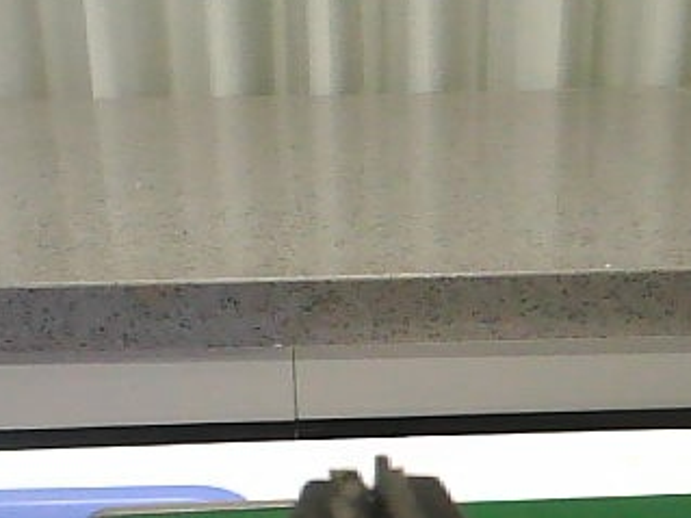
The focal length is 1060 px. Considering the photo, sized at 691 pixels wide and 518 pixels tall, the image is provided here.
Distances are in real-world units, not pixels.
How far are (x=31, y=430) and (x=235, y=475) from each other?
129mm

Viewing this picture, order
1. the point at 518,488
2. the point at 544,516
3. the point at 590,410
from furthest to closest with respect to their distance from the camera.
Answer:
the point at 590,410 > the point at 518,488 > the point at 544,516

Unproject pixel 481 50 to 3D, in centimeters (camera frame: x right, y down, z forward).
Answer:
(14.0, -21.3, 110.0)

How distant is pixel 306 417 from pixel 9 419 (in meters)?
0.167

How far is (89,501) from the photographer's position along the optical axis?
47.6cm

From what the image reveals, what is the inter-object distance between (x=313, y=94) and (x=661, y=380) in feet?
1.992

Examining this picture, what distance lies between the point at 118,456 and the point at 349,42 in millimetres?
619

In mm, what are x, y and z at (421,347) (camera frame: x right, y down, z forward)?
(42, 49, 582)

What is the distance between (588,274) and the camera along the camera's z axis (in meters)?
0.564

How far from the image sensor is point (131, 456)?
0.585 metres

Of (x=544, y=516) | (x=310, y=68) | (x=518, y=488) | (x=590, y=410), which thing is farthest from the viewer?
(x=310, y=68)

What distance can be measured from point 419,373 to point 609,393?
0.109 metres

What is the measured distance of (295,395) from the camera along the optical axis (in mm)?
597

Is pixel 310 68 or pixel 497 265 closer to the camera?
pixel 497 265

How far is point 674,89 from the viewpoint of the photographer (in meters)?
1.087

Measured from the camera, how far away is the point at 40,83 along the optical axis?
113.6 centimetres

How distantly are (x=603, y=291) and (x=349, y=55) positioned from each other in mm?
590

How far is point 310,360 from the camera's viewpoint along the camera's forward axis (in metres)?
0.588

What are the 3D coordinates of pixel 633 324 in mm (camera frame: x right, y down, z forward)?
(157, 35, 575)

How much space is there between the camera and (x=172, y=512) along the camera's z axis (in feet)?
1.278

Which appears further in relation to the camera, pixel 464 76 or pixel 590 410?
pixel 464 76

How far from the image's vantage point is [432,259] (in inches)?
23.27

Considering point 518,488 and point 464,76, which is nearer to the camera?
point 518,488
